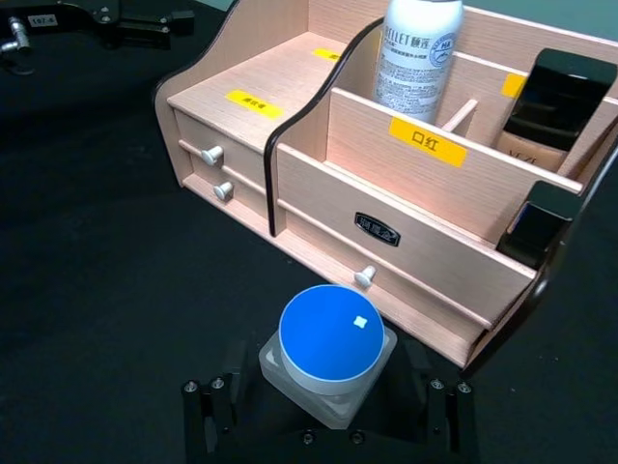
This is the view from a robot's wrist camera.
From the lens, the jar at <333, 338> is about 19 cm away.
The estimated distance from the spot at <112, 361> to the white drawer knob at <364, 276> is 17 cm.
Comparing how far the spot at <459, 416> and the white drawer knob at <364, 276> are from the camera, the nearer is the spot at <459, 416>.
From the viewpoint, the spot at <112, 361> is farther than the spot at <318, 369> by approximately 5 cm.
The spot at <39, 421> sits 21 cm from the camera.
